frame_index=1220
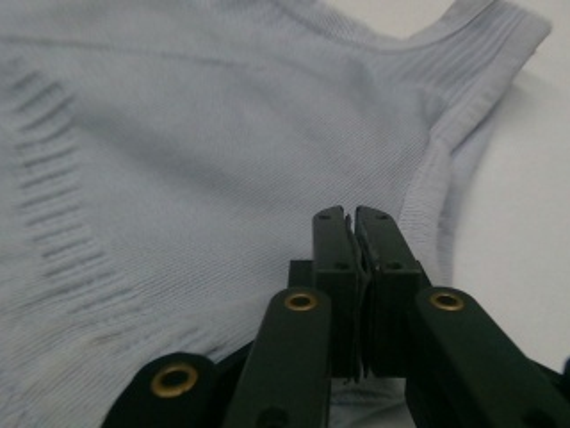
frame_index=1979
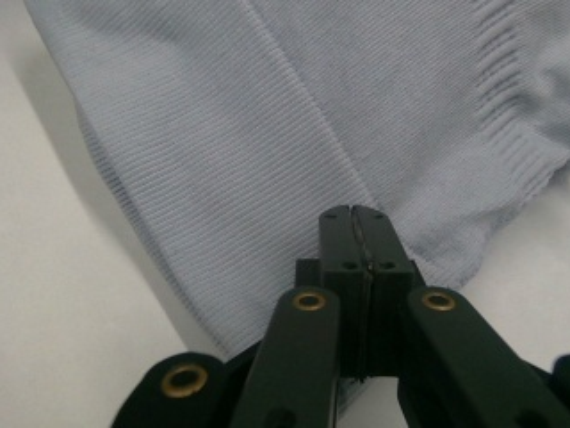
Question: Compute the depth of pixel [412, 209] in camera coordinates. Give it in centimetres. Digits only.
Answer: 9.7

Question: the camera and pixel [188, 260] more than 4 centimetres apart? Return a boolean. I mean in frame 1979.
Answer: True

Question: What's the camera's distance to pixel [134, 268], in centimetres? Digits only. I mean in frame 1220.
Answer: 13.9

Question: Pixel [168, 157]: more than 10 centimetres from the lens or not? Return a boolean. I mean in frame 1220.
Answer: True

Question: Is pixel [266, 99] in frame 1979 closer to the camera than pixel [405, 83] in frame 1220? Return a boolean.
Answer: True

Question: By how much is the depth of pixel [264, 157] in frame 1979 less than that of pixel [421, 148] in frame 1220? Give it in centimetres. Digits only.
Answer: 8.0

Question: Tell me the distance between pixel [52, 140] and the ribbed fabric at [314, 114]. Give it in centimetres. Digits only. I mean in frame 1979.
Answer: 9.1

